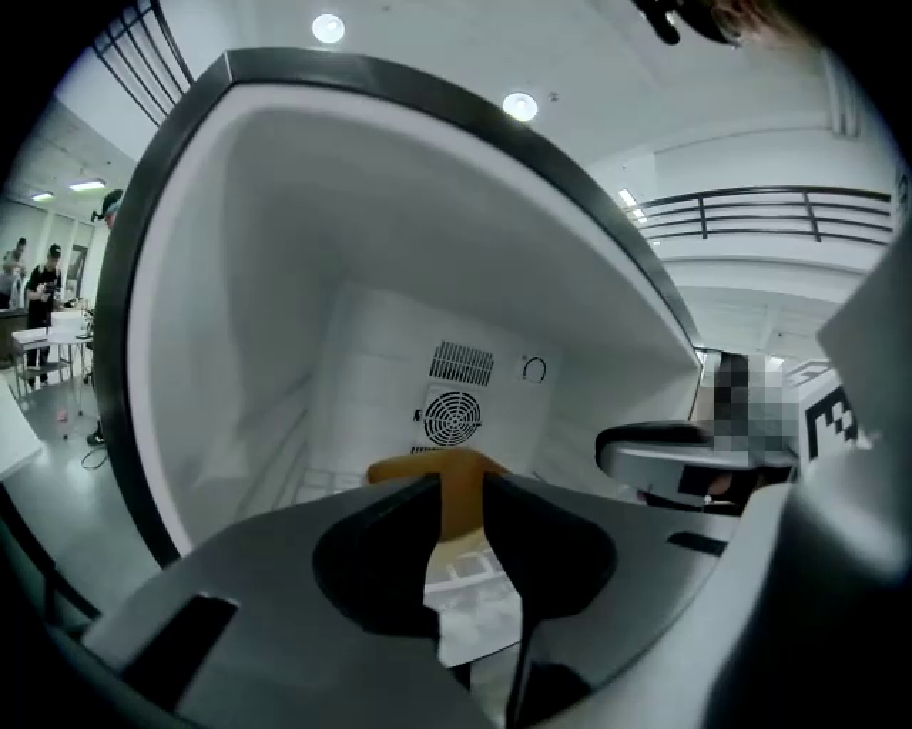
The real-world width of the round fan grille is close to 7.9 cm.
